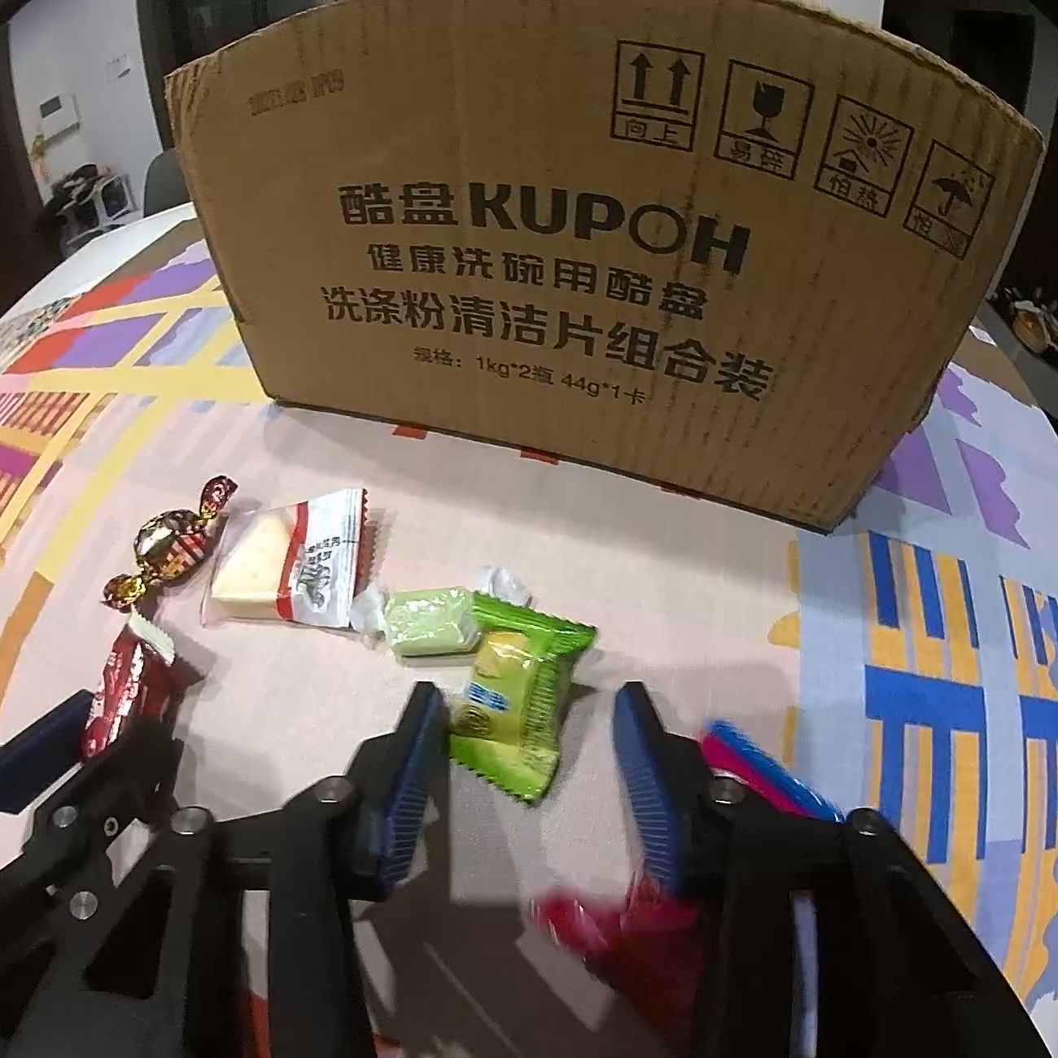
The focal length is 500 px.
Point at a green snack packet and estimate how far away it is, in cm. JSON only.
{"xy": [509, 706], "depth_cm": 11.3}
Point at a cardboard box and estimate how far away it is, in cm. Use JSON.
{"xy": [704, 247], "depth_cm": 9.0}
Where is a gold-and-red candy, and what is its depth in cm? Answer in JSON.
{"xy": [170, 545], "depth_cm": 13.6}
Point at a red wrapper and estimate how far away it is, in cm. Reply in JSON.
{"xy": [138, 670], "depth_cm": 10.8}
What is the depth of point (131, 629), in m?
0.116
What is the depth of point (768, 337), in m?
0.103
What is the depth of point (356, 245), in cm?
11.4
